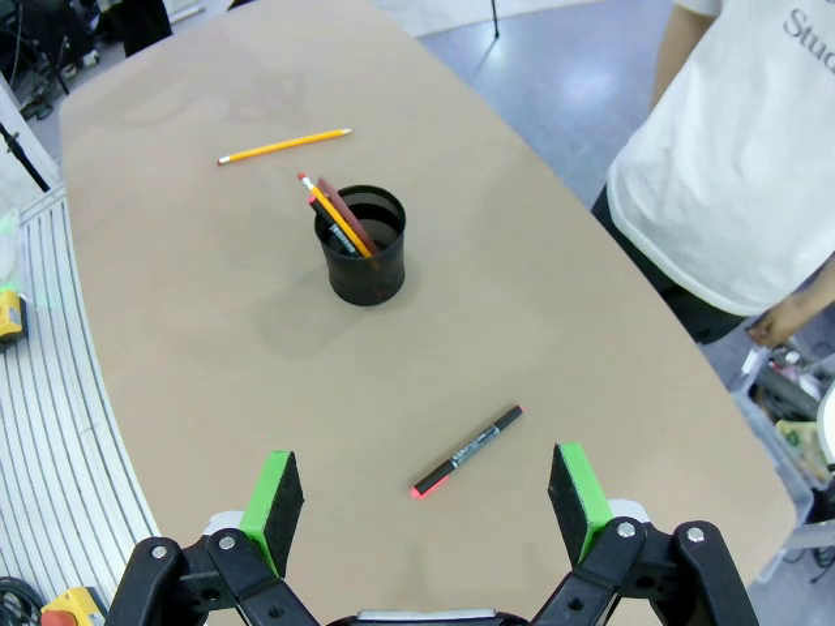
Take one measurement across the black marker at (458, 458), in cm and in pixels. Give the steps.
Real span ≈ 13.2 cm
Edge pixels: (413, 495), (521, 409)
Apparent span = sqrt((521 - 413)^2 + (495 - 409)^2) = 138 px
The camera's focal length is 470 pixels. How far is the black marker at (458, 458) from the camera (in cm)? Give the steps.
Distance from the camera = focal length * real span / apparent span = 470 * 13.2 / 138 = 45.0 cm
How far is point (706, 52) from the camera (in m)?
0.430
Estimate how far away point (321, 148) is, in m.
0.578
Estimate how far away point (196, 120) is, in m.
0.599
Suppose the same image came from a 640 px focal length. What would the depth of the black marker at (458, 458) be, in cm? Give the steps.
Distance from the camera = focal length * real span / apparent span = 640 * 13.2 / 138 = 61.2 cm
